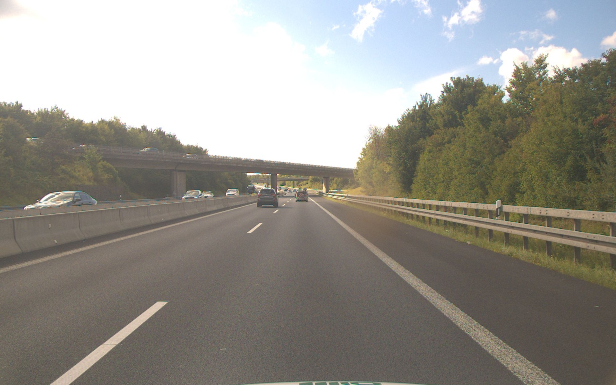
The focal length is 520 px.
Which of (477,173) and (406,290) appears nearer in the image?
(406,290)

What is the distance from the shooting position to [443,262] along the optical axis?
11.5 metres

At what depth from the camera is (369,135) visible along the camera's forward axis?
240 ft

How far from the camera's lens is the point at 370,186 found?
2743 inches

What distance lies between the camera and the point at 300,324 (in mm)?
6063

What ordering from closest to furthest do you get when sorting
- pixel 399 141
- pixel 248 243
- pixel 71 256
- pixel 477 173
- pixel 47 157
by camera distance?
1. pixel 71 256
2. pixel 248 243
3. pixel 477 173
4. pixel 399 141
5. pixel 47 157

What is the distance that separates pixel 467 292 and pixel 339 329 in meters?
3.12

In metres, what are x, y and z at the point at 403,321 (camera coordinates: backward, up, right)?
(-6.25, -1.52, 1.09)

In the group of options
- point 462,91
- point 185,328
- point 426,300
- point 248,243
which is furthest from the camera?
point 462,91

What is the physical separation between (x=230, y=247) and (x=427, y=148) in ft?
94.3

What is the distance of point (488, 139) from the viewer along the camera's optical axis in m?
26.8

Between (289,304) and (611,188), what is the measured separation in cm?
1273

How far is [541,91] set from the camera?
81.7 ft

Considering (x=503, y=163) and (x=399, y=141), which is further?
(x=399, y=141)

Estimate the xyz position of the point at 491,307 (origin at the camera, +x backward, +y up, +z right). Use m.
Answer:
(-7.07, -1.53, 2.43)

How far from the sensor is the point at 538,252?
12.7m

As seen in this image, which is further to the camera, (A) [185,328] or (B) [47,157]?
(B) [47,157]

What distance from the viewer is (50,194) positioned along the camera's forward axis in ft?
181

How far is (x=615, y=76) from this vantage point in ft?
56.1

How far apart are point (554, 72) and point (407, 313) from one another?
28161 mm

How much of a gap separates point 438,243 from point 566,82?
28.0 ft

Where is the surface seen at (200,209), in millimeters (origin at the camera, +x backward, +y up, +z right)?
(-33826, -1224, -7376)

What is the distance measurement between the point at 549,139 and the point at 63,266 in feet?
56.4
